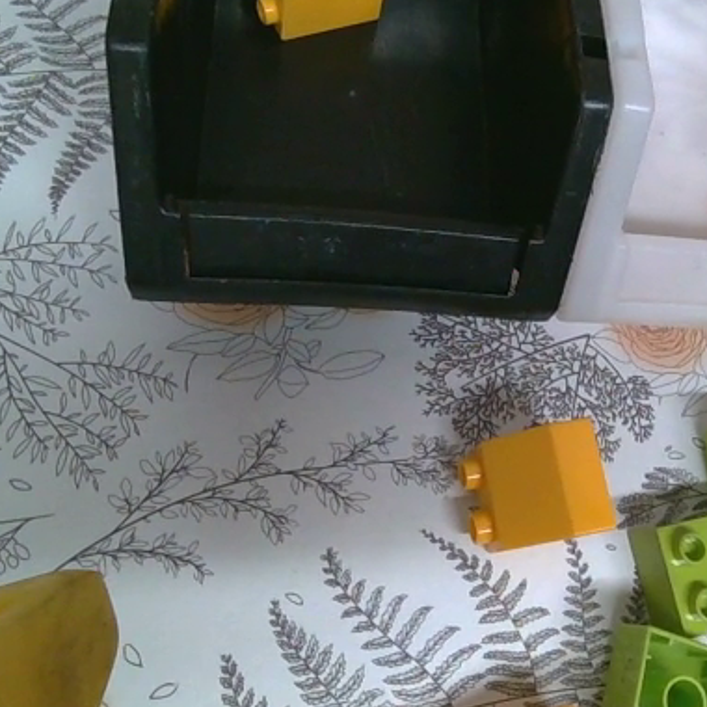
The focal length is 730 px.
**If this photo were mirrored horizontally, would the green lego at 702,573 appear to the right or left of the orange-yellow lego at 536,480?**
left

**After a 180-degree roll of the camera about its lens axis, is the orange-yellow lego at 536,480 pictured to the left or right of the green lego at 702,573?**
right

